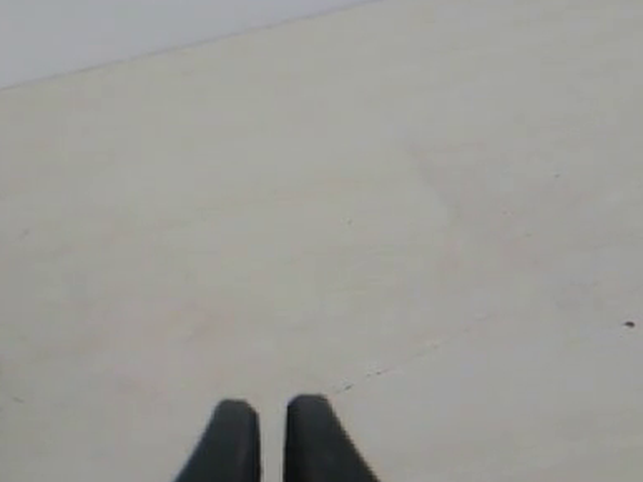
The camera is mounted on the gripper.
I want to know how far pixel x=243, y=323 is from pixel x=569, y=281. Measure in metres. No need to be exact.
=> 0.15 m
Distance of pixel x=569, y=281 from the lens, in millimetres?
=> 374 mm
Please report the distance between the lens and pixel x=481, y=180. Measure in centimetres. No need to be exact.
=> 45 cm
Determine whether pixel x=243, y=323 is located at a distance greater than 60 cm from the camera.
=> Nope
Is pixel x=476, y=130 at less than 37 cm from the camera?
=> Nope
